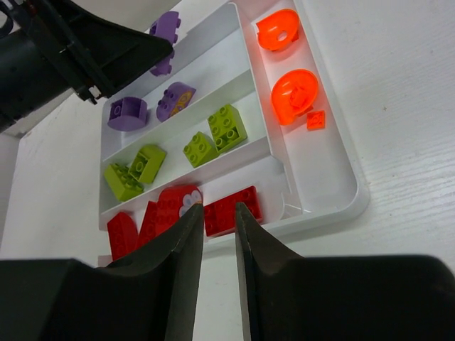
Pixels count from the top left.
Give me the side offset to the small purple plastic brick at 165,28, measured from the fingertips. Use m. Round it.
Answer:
0.06 left
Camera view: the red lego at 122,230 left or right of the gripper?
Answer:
left
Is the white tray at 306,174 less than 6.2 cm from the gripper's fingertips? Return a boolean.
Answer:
false
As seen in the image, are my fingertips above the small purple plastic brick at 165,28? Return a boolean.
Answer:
false
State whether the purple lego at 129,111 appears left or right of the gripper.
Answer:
left
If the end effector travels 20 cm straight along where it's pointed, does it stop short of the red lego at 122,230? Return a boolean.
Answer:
false
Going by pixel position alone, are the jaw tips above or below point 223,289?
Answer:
above
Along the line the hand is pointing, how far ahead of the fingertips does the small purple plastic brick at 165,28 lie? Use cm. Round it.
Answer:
21
